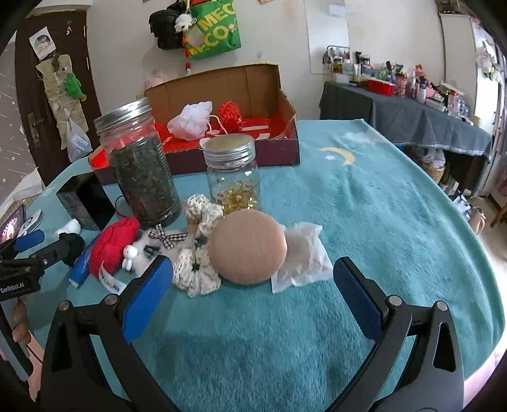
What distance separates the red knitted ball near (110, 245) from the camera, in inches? 5.4
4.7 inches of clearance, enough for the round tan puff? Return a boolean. True
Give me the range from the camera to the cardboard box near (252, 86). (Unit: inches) 16.0
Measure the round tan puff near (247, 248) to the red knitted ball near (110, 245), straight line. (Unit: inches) 4.8
